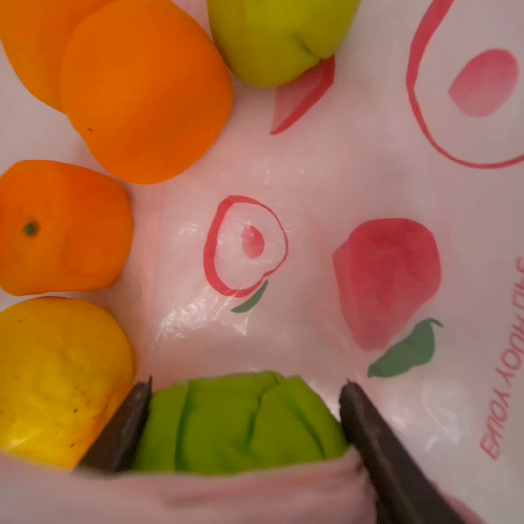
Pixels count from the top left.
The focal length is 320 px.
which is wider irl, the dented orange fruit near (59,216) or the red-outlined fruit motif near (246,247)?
the dented orange fruit
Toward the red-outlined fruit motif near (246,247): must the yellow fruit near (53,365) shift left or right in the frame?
right
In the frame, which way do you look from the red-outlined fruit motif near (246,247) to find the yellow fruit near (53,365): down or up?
down
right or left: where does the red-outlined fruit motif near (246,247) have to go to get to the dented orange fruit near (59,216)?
left
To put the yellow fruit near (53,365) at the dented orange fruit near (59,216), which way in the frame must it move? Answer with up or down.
up
